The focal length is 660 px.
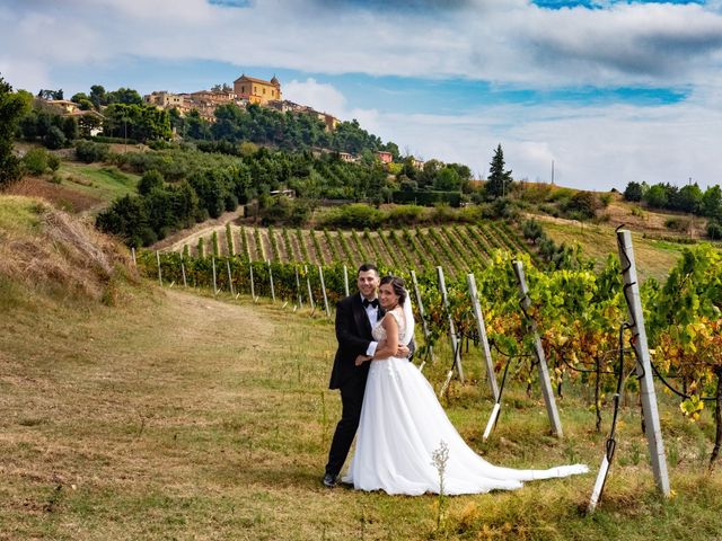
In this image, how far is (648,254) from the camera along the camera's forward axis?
165 feet

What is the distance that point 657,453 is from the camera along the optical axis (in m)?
4.34

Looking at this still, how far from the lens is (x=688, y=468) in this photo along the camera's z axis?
5.62m

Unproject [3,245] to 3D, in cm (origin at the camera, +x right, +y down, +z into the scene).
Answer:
(-667, -47, 1230)

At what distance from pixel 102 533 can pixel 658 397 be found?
8802 millimetres

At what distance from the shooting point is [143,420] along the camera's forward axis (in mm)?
6527

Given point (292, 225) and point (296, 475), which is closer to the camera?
point (296, 475)

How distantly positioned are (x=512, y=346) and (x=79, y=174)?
192ft

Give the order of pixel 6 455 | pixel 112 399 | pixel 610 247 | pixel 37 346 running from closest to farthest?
1. pixel 6 455
2. pixel 112 399
3. pixel 37 346
4. pixel 610 247

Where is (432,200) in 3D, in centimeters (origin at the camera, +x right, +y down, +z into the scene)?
(767, -755, 7056)

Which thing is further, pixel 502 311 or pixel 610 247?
pixel 610 247

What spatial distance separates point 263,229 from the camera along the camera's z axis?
167ft

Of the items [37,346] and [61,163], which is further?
[61,163]

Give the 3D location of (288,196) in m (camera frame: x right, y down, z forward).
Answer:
(-6.83, -6.93, 61.78)

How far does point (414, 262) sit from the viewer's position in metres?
45.3

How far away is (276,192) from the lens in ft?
207

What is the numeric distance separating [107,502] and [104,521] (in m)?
0.32

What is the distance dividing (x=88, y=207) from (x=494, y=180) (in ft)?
158

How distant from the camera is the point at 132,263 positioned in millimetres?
17547

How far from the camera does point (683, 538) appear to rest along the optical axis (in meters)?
3.89

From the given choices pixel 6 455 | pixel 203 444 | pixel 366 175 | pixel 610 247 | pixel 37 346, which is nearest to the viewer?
pixel 6 455

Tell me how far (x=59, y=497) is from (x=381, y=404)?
224cm

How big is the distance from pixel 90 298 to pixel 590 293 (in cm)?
978
